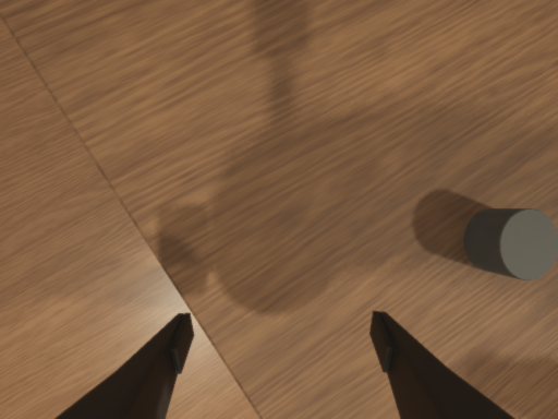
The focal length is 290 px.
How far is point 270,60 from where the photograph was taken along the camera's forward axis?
16.7cm

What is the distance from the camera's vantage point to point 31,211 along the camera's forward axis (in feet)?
2.407

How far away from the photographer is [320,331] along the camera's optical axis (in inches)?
6.81

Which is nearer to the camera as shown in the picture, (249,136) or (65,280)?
(249,136)

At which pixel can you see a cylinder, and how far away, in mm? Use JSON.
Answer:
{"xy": [512, 242], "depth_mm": 166}

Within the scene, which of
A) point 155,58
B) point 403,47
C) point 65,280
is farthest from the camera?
point 65,280

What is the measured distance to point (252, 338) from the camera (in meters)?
0.166

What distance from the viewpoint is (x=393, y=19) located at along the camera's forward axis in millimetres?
181

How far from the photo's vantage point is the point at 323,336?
173mm

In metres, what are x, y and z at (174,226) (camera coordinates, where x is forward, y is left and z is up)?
(0.158, 0.056, -0.009)

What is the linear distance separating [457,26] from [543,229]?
0.137 metres

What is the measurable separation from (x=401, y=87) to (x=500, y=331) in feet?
0.571

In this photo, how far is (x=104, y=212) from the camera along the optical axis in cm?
76.4

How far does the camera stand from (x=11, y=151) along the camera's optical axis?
2.380 feet

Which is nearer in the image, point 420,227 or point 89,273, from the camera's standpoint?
point 420,227

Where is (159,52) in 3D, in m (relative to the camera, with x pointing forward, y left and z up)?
(0.156, 0.064, 0.084)

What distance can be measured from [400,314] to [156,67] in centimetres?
20.3

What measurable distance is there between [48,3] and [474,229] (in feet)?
0.881
